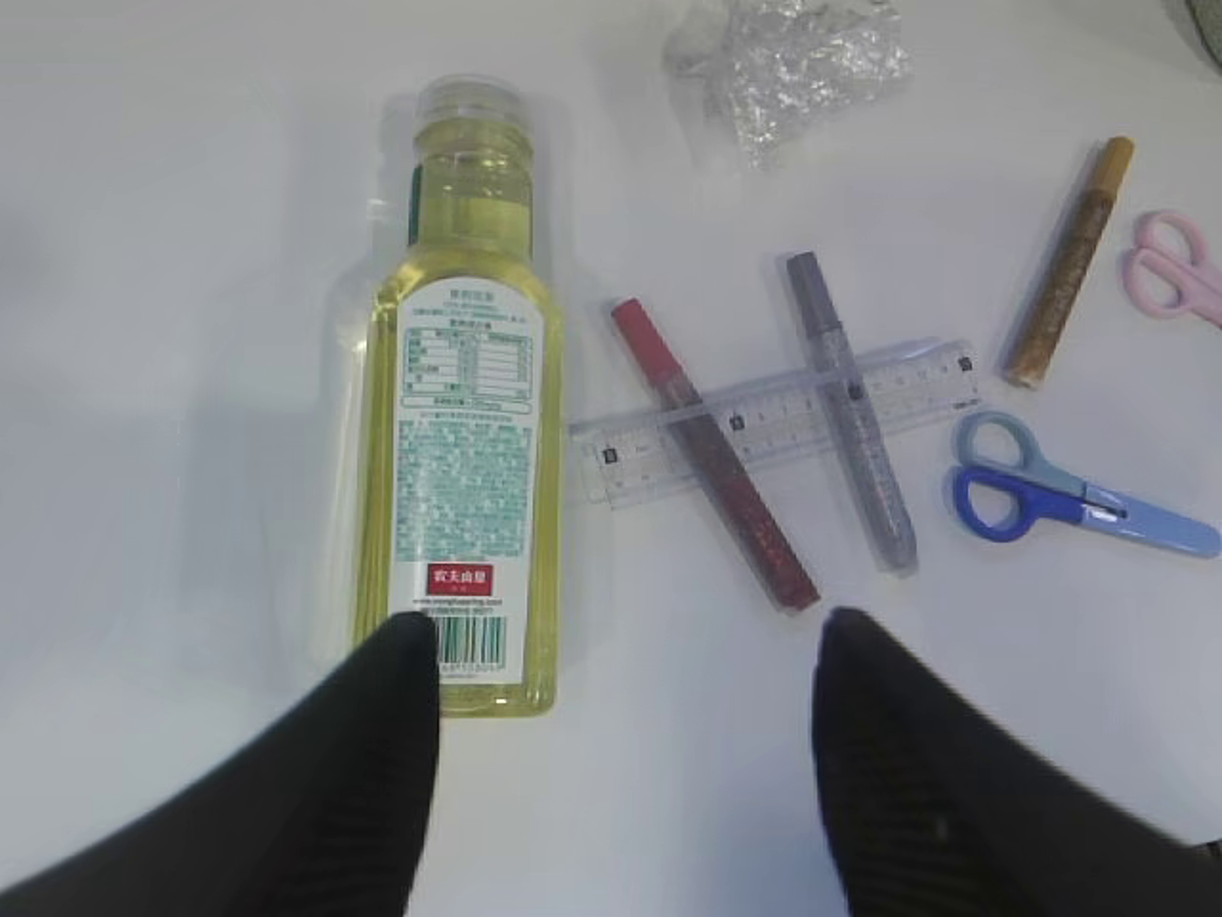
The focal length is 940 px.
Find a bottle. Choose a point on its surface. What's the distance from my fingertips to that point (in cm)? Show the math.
Where the fingertips would meet: at (630, 674), depth ≈ 12.0 cm
Bottle: at (464, 425), depth ≈ 27.3 cm
Forward = object depth − fingertip depth = 27.3 − 12.0 = 15.3 cm
Right of the fingertips ≈ -4.5 cm
Down from the fingertips ≈ -3.2 cm
Total distance = √(forward² + right² + down²) = √(15.3² + (-4.5)² + (-3.2)²) = 16.3 cm
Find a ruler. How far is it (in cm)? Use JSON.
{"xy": [625, 459], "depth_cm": 33.3}
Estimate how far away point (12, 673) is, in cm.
28.9
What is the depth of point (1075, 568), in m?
0.381
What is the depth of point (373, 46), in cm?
36.0
